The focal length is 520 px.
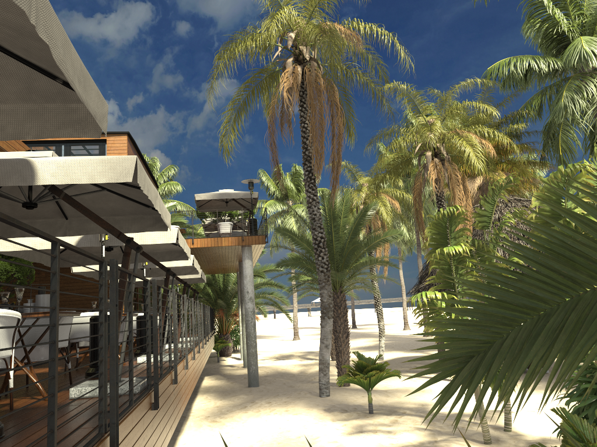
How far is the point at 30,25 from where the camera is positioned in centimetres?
226

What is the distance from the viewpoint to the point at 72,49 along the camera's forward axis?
2.31 meters

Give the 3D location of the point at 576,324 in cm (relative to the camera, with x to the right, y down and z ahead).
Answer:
(63, 25, 117)

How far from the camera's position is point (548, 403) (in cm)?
1222

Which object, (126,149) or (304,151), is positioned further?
(126,149)

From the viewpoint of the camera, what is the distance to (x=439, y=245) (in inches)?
347

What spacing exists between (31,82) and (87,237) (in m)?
4.63

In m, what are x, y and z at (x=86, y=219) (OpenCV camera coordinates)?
(-2.52, 0.07, 6.16)

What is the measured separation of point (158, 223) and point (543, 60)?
2125 cm

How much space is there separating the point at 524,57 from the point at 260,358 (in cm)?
1978

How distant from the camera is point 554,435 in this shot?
893 centimetres

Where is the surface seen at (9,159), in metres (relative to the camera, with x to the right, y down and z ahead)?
(-2.15, -0.41, 3.85)

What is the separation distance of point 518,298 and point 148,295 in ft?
13.0

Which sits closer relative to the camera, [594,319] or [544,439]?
[594,319]

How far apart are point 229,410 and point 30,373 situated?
978 centimetres

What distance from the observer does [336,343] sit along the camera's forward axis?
639 inches

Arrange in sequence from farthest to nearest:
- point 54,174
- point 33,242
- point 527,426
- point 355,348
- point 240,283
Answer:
point 355,348 > point 240,283 > point 527,426 > point 33,242 > point 54,174

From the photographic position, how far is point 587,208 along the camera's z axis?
115 centimetres

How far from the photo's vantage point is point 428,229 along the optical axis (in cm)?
874

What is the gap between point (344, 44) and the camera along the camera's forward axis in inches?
641

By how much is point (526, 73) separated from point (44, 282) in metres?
21.5

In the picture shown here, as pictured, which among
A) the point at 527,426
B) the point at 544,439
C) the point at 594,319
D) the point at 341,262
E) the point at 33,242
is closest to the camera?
the point at 594,319

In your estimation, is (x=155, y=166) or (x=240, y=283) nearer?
(x=240, y=283)
